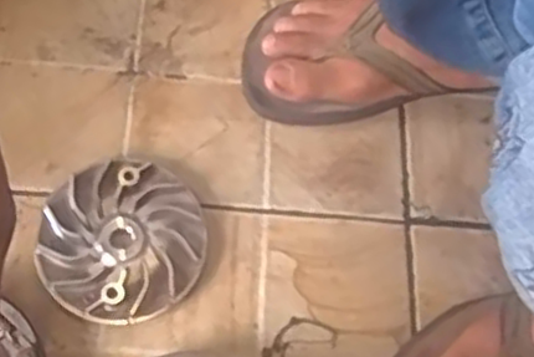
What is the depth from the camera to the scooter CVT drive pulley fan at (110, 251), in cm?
54.5
